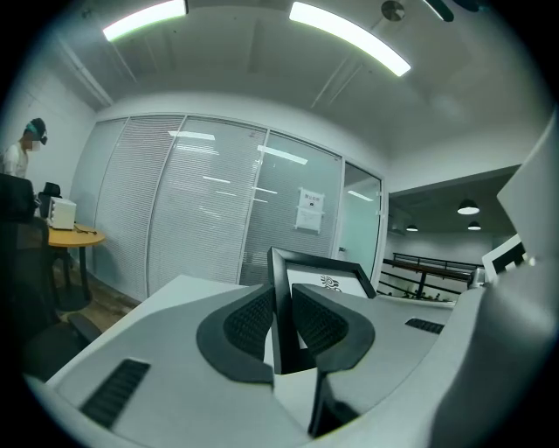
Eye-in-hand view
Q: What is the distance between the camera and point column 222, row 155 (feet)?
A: 4.7
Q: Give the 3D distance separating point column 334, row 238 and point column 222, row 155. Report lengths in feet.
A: 6.0
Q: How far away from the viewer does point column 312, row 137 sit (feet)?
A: 5.8
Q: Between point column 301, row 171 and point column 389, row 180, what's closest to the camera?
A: point column 301, row 171
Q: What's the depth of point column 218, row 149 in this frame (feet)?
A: 4.7
